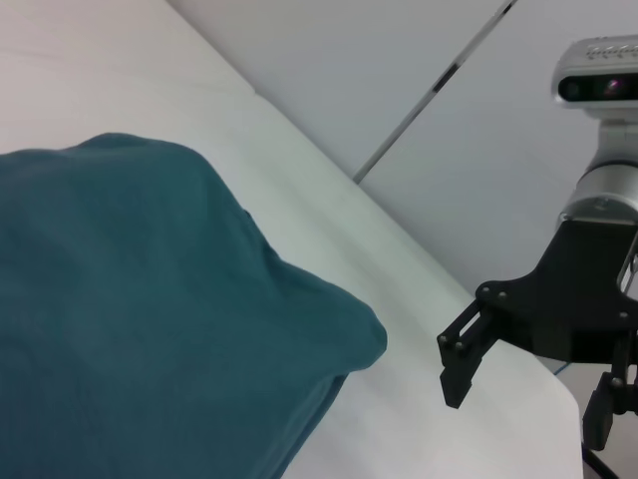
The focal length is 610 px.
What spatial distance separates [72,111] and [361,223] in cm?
34.5

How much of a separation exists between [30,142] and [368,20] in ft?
1.682

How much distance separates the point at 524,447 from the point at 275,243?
277mm

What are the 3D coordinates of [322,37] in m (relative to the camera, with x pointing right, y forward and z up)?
(0.013, 0.806, 0.272)

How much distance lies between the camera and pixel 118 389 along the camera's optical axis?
273mm

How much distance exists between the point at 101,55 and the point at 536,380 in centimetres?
56.5

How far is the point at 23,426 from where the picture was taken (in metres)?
0.232

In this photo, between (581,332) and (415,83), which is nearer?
(581,332)

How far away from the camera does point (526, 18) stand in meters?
0.691

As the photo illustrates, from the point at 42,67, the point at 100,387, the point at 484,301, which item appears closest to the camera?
the point at 100,387

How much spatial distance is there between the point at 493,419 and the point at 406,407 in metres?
0.126

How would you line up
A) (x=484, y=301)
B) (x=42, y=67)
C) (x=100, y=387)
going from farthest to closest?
1. (x=42, y=67)
2. (x=484, y=301)
3. (x=100, y=387)

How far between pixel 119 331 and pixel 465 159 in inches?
21.93

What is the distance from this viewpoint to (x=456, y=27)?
737mm

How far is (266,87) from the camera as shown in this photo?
852 mm

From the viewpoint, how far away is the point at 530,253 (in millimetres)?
733

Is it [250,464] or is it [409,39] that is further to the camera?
[409,39]

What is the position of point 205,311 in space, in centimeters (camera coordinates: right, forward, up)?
(-6.2, 35.3, -4.0)

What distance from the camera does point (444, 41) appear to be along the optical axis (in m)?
0.745

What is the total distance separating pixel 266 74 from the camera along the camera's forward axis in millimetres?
850

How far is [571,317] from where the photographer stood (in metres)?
0.305

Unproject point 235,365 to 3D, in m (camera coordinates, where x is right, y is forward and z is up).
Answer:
(-0.042, 0.333, -0.067)

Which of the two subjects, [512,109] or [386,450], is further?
[512,109]
